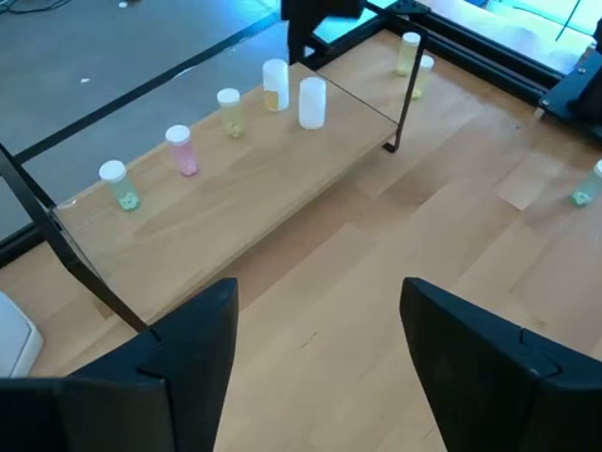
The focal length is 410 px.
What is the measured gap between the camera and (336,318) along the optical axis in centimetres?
44.6

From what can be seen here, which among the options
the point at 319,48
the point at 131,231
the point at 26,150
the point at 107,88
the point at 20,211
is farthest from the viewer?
the point at 107,88

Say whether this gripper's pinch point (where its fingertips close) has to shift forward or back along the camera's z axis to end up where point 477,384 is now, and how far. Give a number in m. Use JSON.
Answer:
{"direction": "back", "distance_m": 0.039}

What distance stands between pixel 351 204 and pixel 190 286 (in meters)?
0.23

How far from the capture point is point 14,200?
1568 millimetres

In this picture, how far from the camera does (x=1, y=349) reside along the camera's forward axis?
0.36m

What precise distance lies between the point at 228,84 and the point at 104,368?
208.1cm

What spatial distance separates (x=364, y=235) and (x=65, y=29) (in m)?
2.54

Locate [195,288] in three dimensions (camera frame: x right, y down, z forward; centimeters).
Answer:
(-11.2, 6.5, 42.3)

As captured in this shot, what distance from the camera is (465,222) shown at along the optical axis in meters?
0.52

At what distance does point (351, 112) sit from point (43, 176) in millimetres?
1584

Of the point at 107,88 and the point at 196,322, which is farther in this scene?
the point at 107,88

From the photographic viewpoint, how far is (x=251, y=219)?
0.46 metres

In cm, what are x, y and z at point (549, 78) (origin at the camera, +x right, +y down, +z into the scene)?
(38.7, -22.9, 64.8)

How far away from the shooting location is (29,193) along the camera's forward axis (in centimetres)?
30.6

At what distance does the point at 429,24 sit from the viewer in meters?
0.75

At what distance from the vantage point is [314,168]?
504mm

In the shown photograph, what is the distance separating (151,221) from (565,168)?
21.64 inches

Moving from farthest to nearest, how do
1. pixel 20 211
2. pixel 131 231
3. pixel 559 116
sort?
pixel 20 211 → pixel 559 116 → pixel 131 231

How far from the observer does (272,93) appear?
53.5 centimetres

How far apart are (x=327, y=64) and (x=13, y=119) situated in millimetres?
1832

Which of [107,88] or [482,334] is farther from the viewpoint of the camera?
[107,88]

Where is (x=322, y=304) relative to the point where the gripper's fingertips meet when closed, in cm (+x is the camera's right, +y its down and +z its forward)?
(1.9, 6.7, 34.5)

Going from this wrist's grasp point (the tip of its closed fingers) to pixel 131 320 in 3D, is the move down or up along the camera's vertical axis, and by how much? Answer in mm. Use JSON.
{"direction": "down", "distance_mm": 68}

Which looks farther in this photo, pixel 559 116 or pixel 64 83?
pixel 64 83

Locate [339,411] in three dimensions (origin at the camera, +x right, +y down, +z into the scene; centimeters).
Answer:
(3.7, 18.0, 39.4)

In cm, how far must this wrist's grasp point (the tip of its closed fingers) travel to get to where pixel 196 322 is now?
4.2
